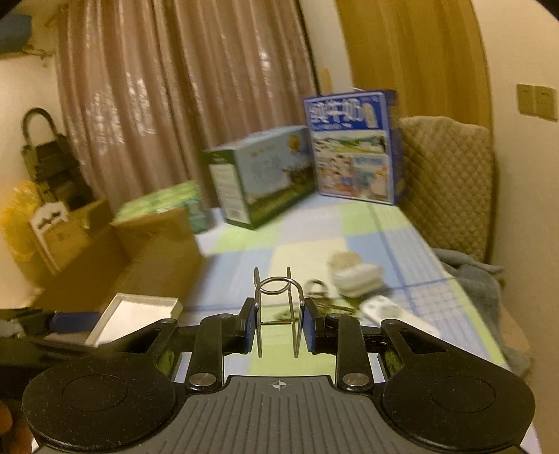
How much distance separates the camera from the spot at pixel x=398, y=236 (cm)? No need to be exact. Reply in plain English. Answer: The spot at pixel x=398, y=236 has a depth from the camera of 48 centimetres.
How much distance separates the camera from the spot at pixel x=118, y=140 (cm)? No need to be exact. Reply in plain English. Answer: The spot at pixel x=118, y=140 has a depth from the camera of 147 centimetres.
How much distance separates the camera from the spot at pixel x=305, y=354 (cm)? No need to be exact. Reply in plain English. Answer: The spot at pixel x=305, y=354 has a depth from the camera of 30 centimetres.
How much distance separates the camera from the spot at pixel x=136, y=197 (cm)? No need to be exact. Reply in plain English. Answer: The spot at pixel x=136, y=197 has a depth from the camera of 168 centimetres.
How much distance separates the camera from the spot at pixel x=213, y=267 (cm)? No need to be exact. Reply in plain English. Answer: The spot at pixel x=213, y=267 has a depth from the camera of 52 centimetres.
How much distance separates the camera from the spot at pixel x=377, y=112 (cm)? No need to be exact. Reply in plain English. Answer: The spot at pixel x=377, y=112 has a depth from the camera of 50 centimetres.
